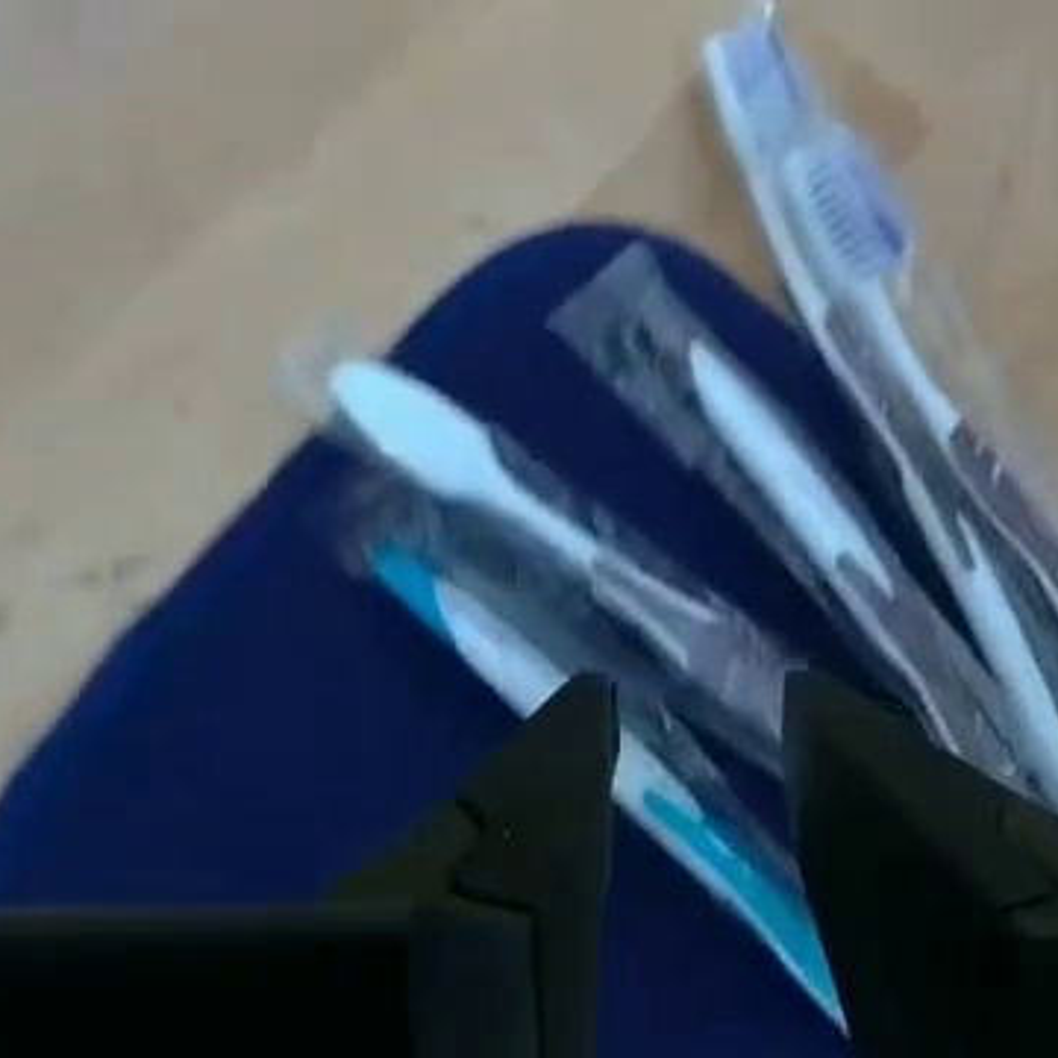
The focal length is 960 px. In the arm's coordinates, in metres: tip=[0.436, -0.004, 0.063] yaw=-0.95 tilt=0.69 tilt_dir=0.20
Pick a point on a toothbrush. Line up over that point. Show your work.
Toothbrush: pixel (509, 662)
Where the gripper would land: (548, 739)
Gap right in the image ≈ -0.010 m
Gap up in the image ≈ 0.011 m
Image right, in the arm's axes = (cos(yaw), sin(yaw)) = (cos(-0.95), sin(-0.95)) = (0.582, -0.813)
Image up, in the arm's axes = (-sin(yaw), cos(yaw)) = (0.813, 0.582)
Move = gap right × image right + gap up × image up = -0.010 × (0.582, -0.813) + 0.011 × (0.813, 0.582) = (0.003, 0.015) m
New position = tip + move = (0.436, -0.004) + (0.003, 0.015) = (0.439, 0.011) m
Distance to move = √(0.003² + 0.015²) = 0.015 m
Lined up already (within 0.02 m)? 0.015 < 0.02, so yes
